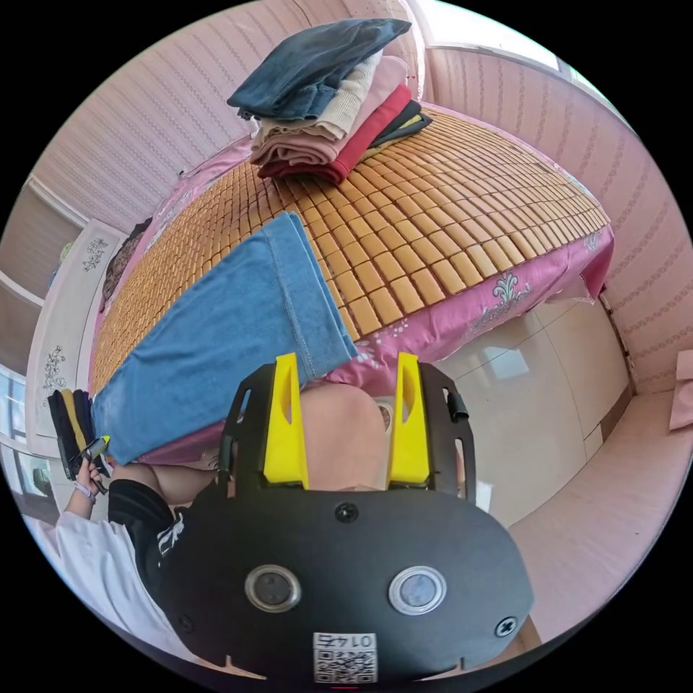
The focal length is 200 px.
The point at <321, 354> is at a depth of 19 cm.
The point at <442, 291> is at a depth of 18 cm.
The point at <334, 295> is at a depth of 21 cm.
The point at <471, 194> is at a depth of 19 cm.
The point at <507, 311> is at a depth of 25 cm.
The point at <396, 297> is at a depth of 19 cm.
